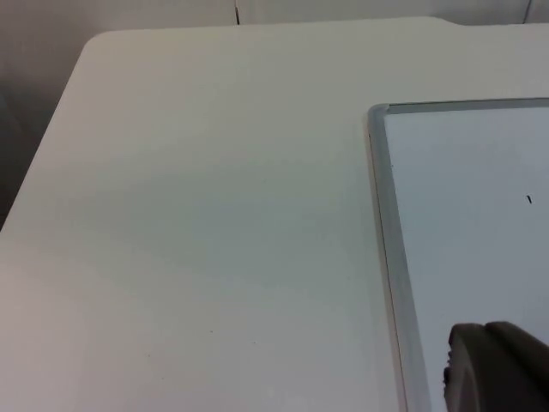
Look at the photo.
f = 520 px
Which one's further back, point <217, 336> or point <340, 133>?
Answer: point <340, 133>
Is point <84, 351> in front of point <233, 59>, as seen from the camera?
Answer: yes
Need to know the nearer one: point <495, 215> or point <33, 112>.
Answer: point <495, 215>
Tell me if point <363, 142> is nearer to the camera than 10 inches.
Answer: no
